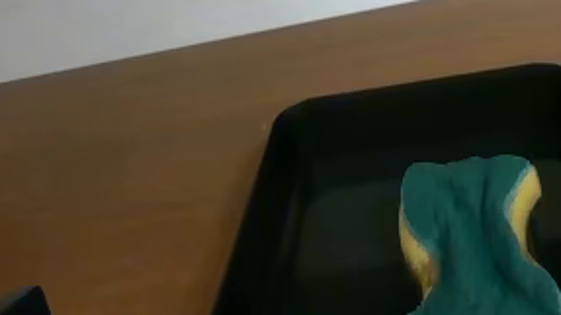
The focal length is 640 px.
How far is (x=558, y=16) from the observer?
498 millimetres

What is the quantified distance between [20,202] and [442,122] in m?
0.328

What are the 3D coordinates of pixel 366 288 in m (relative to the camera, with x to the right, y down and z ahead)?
(0.045, 0.066, 0.330)

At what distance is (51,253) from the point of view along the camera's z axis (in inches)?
17.81

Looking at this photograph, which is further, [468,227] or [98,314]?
[98,314]

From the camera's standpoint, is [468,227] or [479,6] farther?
[479,6]

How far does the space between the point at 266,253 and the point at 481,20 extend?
0.309 meters

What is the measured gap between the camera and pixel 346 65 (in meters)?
0.543

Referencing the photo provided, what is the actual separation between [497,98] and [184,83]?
0.323 metres

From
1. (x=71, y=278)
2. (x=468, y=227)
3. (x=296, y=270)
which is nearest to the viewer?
(x=468, y=227)

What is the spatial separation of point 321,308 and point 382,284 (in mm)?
33

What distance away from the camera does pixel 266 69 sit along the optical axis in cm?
58.3

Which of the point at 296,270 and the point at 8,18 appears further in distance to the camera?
the point at 8,18

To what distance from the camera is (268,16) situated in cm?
65.7

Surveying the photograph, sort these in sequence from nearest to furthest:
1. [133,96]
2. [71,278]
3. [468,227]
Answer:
1. [468,227]
2. [71,278]
3. [133,96]

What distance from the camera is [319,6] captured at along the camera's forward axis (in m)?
0.639

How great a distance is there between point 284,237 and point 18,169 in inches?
11.56

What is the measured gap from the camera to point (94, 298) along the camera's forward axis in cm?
40.0

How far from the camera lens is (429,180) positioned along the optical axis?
0.329 meters

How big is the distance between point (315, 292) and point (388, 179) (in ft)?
0.300

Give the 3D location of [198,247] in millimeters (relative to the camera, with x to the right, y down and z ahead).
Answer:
(-48, 54, 406)

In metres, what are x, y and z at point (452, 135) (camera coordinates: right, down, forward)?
(0.111, -0.014, 0.400)

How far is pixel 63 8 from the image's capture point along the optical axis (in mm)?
697
